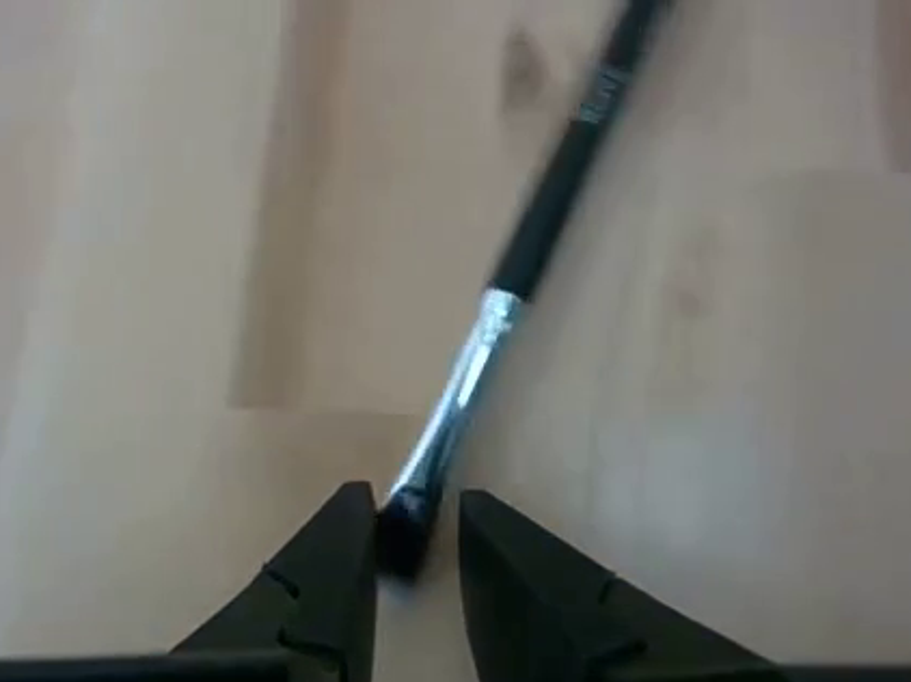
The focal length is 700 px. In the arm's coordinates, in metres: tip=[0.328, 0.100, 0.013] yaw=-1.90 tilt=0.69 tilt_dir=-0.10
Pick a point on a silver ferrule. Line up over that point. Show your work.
Silver ferrule: at (430, 460)
Spot straight below the gripper: (429, 520)
Offset right in the picture ≈ 0.000 m
Offset up in the picture ≈ 0.009 m
Picture right, in the arm's axes = (cos(yaw), sin(yaw)) = (cos(-1.90), sin(-1.90)) = (-0.323, -0.946)
Picture up, in the arm's axes = (-sin(yaw), cos(yaw)) = (0.946, -0.323)
Move = offset right · picture right + offset up · picture up = 0.000 · (-0.323, -0.946) + 0.009 · (0.946, -0.323) = (0.009, -0.003) m
Target = tip + move = (0.328, 0.100) + (0.009, -0.003) = (0.337, 0.097) m
Distance to move = √(0.009² + (-0.003)²) = 0.009 m
Lined up before the move (within 0.02 m)? 0.009 < 0.02, so yes
